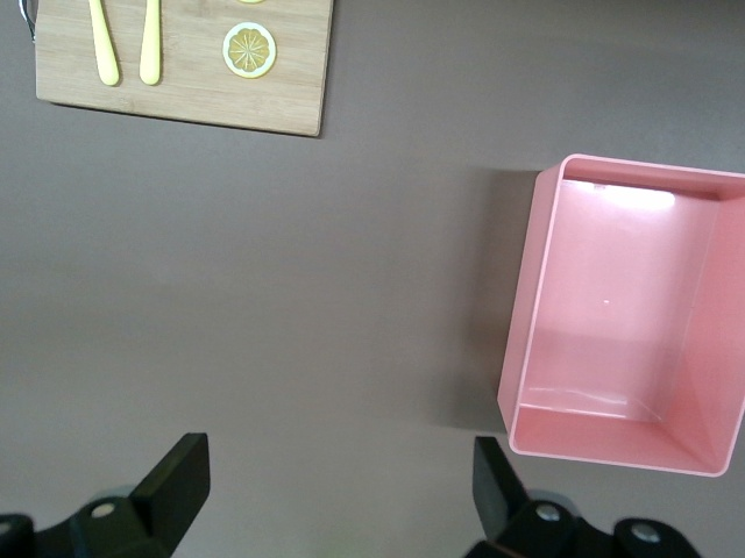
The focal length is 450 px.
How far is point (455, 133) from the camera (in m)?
0.526
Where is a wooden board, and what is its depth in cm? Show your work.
Pixel: (198, 90)
Endpoints: (36, 43), (325, 68)
Size in pixels = √((325 − 36)² + (68 − 43)²) = 290 px
Physical size ≈ 33.1 cm
Distance from the camera = focal length × physical size ÷ size in pixels = 450 × 33.1 ÷ 290 = 51.4 cm
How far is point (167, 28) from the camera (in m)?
0.500
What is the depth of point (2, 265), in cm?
56.9
